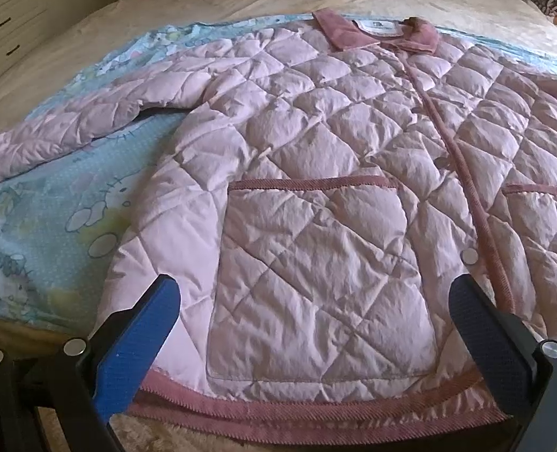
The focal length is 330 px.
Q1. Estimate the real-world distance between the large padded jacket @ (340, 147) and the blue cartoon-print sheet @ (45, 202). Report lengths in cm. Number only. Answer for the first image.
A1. 35.3

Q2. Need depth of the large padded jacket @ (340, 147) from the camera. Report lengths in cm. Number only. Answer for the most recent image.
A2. 29.7

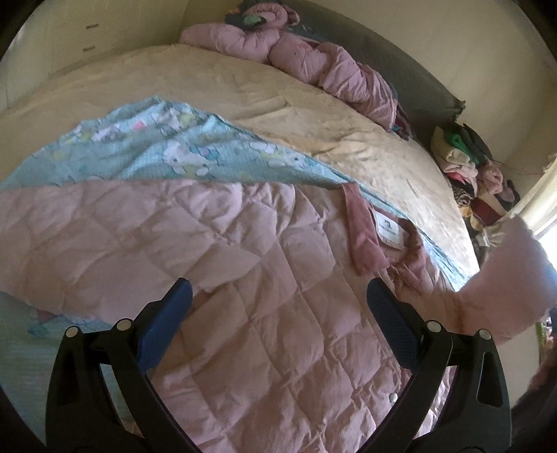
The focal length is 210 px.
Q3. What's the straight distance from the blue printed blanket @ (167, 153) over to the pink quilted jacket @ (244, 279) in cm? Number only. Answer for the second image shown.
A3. 25.6

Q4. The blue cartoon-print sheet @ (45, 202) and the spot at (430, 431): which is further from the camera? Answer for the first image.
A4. blue cartoon-print sheet @ (45, 202)

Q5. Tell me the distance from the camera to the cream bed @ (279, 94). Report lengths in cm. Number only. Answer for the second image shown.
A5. 70.5

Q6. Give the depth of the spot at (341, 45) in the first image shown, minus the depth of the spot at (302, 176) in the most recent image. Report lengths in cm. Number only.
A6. 7.0

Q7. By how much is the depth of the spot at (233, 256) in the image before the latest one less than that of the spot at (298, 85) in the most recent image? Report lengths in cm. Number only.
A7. 66.3

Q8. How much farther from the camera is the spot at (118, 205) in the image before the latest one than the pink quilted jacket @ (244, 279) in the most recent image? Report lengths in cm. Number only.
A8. 10.8

